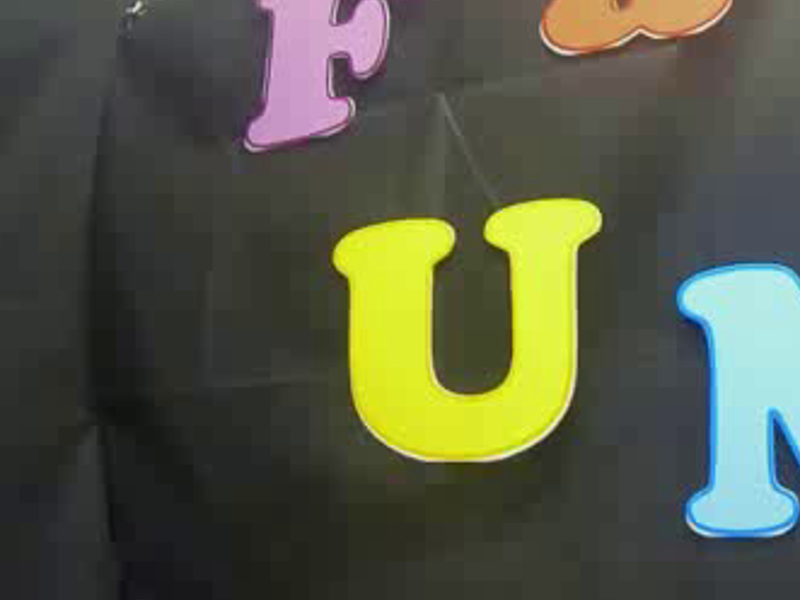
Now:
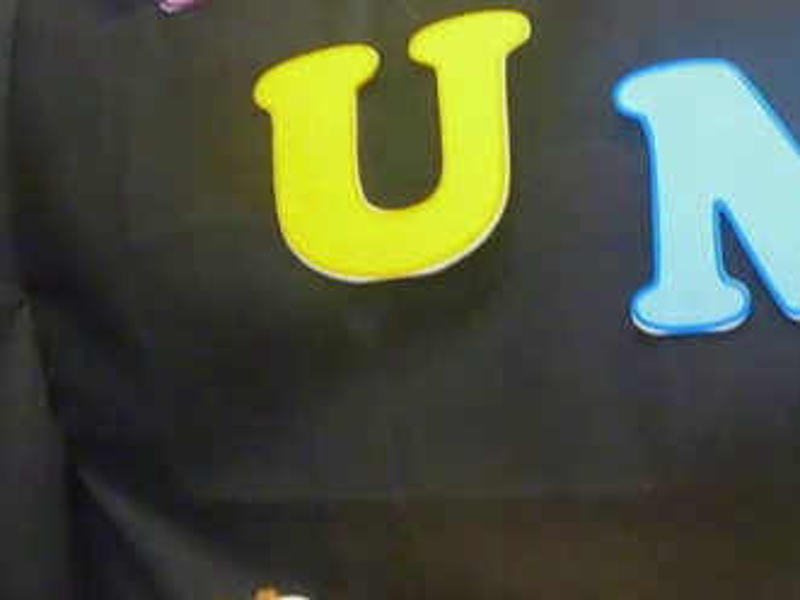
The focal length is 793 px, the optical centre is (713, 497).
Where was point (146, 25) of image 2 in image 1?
[229, 162]
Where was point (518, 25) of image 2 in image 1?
[589, 215]
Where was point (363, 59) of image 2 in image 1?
[440, 235]
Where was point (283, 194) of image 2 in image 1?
[359, 367]
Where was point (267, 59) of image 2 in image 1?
[347, 220]
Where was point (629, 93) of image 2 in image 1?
[692, 295]
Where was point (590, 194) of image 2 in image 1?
[652, 393]
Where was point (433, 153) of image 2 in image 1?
[505, 341]
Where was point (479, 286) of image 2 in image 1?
[543, 474]
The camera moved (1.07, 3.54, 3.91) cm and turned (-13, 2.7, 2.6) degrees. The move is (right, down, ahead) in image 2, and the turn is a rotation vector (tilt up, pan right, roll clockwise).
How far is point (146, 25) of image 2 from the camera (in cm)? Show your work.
Match in image 1: (229, 162)
Lens distortion: too large to triangulate
Depth ~ 51.7 cm
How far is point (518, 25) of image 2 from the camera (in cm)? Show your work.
Match in image 1: (589, 215)
Lens distortion: too large to triangulate
Depth ~ 56.7 cm
